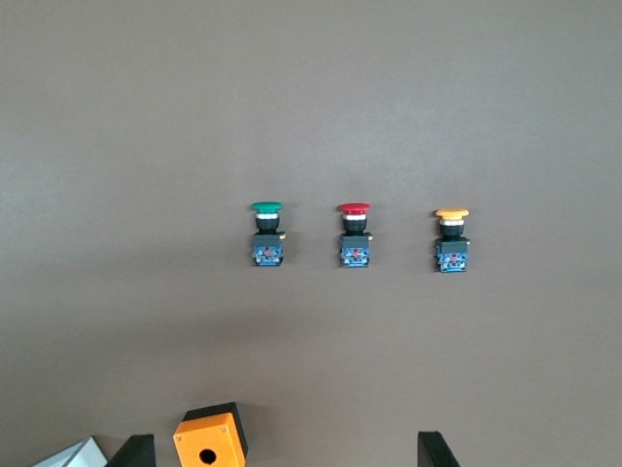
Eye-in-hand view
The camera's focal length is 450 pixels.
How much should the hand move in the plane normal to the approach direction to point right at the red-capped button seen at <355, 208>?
Right: 6.3 cm, then up: 10.1 cm

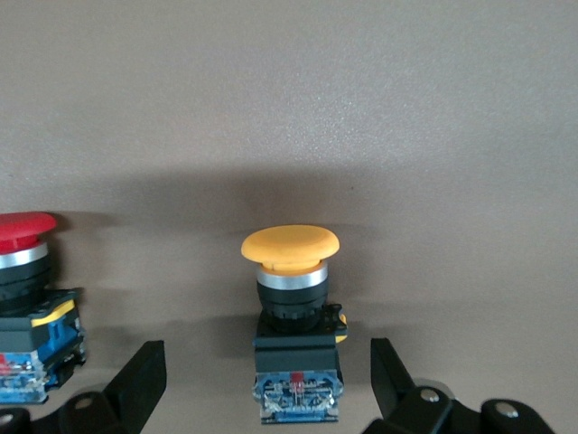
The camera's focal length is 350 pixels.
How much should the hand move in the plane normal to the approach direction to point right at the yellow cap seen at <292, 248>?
Right: 1.1 cm, then up: 5.1 cm

